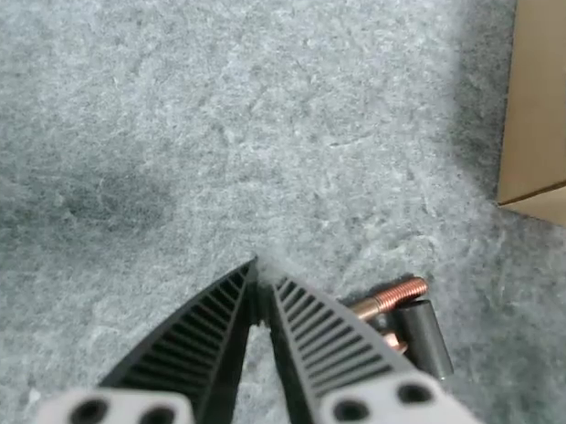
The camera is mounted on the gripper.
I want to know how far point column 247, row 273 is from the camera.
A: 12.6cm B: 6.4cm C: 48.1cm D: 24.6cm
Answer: A
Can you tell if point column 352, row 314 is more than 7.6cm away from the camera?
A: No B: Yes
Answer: B
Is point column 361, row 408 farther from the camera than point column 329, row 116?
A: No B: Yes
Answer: A
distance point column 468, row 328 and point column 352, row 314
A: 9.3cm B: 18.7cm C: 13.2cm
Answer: C
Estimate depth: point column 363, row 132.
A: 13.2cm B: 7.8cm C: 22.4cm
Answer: C
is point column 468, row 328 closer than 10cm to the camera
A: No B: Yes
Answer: A
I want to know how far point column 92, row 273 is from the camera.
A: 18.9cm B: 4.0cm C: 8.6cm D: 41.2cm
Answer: A
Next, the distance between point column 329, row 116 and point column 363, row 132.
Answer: 2.1cm.
